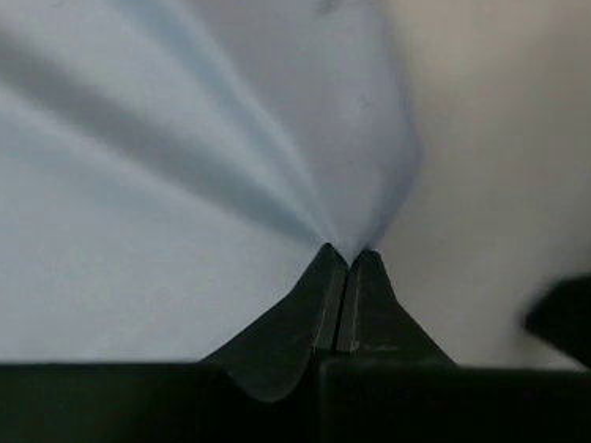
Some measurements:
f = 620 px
1. Next, the distance between the pillow located at (546, 122) and the blue pillowcase located at (73, 155).
Options: 0.203 metres | 0.424 metres
0.203 metres
2. How far away from the viewer does the pillow located at (546, 122) sit?
Options: 0.180 metres | 0.265 metres
0.265 metres
3. Work out which of the surface at (13, 142) and the surface at (345, 298) is closer to the camera.
Options: the surface at (13, 142) | the surface at (345, 298)
the surface at (345, 298)
4. Checking: how far is the surface at (492, 55) from my camera right now?
Options: 0.267 metres | 0.065 metres | 0.131 metres | 0.032 metres
0.267 metres
